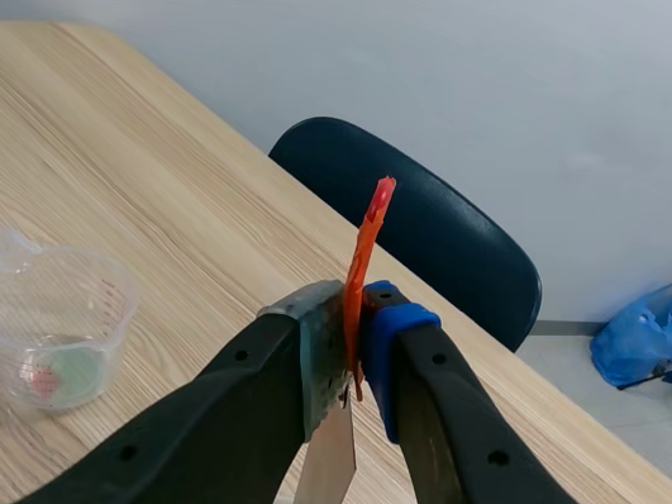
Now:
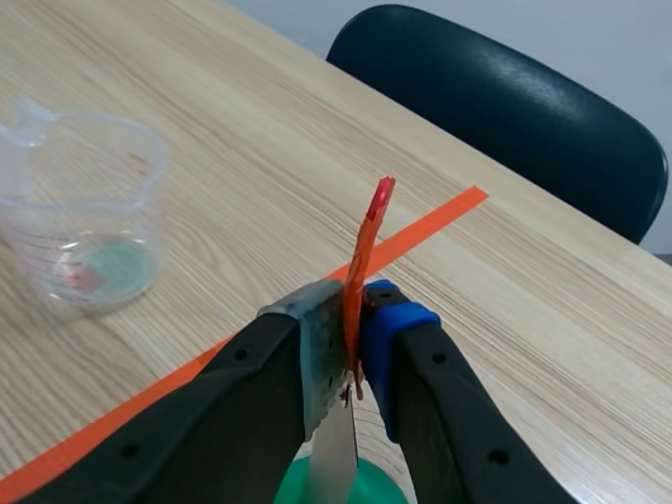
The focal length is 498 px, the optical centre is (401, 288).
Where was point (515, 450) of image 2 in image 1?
on the gripper
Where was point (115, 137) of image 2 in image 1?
[90, 266]
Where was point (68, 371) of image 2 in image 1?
[31, 470]
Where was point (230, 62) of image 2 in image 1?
[181, 154]
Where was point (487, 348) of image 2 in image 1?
[384, 447]
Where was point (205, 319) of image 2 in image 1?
hidden
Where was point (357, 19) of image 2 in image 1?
[300, 126]
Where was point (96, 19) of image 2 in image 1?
[54, 98]
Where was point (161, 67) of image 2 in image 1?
[116, 157]
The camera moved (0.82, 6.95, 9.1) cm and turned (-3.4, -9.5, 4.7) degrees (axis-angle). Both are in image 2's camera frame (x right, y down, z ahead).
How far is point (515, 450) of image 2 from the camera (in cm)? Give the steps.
In image 1: it moves with the camera, so can't triangulate
Depth by eye ≈ 6.7 cm
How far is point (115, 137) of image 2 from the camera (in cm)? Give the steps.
In image 1: (90, 266)
Lens distortion: small
Without the rotation = (90, 266) rotated by (3.4, 9.5, -4.7) degrees = (192, 260)
Disparity in y = 260 − 137 = 123 px
Pixels from centre = 260 − 288 = -28 px
Depth = (focal length × move down − pixels from centre × move ahead) / disparity = (498 × 6.95 − (-28) × 9.1) / 123 = (3461.1 − (-254.8)) / 123 = 3715.9 / 123 = 30.2 cm
